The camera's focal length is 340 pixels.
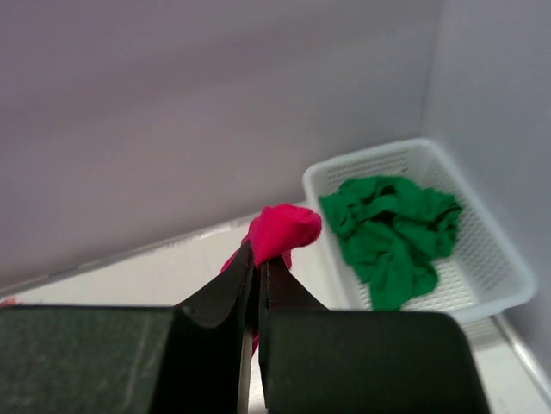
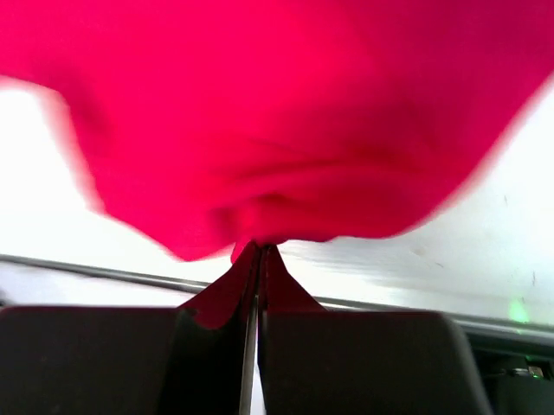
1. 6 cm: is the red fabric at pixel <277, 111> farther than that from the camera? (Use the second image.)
Yep.
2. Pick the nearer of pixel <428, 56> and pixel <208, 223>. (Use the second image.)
That's pixel <428, 56>.
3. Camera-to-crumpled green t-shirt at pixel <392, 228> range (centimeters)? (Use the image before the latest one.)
Looks like 60 cm.
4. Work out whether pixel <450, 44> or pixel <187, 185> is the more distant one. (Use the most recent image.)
It's pixel <187, 185>.
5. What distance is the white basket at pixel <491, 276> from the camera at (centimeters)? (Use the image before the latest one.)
Looks like 52 cm.
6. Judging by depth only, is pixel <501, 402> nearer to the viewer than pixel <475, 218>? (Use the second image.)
Nope.
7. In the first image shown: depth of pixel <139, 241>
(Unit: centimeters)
Around 76 cm.
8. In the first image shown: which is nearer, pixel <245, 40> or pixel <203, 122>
The closer one is pixel <245, 40>.
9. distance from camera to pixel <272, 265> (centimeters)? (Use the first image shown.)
That's 11 cm.
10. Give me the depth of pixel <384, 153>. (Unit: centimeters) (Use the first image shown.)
66 cm.
